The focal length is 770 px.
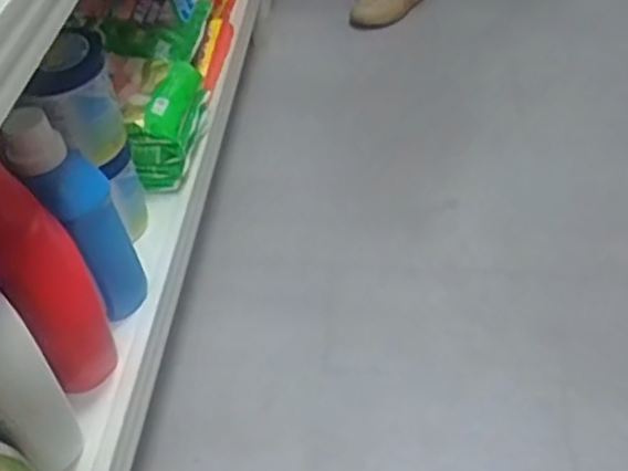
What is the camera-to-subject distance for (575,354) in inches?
42.44

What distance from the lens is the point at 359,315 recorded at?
1.099 metres

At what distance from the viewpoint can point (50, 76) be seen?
2.723ft

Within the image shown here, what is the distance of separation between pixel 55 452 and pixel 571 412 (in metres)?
0.643

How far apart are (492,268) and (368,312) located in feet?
0.741

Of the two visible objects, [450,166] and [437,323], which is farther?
[450,166]

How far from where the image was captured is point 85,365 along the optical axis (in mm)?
819

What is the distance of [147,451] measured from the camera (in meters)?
0.944

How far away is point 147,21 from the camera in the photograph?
123.8 centimetres

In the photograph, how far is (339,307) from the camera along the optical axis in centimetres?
110.8

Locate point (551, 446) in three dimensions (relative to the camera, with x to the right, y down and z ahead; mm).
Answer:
(298, 265, 966)

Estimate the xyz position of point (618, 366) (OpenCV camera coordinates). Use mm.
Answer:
(411, 177, 1037)

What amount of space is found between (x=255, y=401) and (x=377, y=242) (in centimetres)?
31.6

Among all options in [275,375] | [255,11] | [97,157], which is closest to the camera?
[97,157]

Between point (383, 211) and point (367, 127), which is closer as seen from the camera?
point (383, 211)

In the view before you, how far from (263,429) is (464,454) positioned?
10.01 inches

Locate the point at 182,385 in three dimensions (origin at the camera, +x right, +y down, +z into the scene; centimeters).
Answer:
(-17.1, 19.5, 100.2)

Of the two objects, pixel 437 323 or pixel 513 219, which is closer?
pixel 437 323

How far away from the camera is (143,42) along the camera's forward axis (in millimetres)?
1150

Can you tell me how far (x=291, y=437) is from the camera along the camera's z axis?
0.978 meters

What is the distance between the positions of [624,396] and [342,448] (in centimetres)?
38.0

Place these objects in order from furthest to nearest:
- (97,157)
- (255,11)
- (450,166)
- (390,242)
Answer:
1. (255,11)
2. (450,166)
3. (390,242)
4. (97,157)

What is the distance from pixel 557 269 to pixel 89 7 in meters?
0.843
